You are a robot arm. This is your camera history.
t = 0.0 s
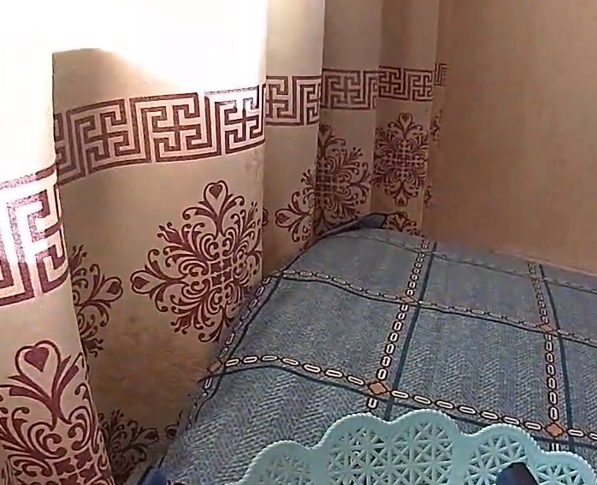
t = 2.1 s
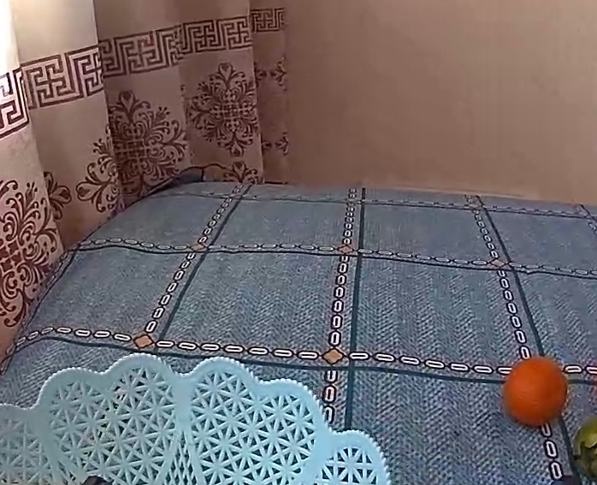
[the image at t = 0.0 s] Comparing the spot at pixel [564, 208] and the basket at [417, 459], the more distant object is the spot at pixel [564, 208].
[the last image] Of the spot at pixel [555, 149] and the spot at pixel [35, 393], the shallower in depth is the spot at pixel [35, 393].
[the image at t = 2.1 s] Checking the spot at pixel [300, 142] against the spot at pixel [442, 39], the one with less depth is the spot at pixel [442, 39].
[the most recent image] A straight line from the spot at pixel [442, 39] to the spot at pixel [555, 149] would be 342 mm long.
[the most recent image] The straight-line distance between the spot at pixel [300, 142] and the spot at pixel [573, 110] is 610 mm.
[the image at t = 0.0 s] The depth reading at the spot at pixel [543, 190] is 1074 mm.
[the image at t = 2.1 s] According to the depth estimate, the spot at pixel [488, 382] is 296 mm from the camera.
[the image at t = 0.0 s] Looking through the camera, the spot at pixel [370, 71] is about 610 mm away.
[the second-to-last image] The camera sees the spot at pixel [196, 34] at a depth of 354 mm.
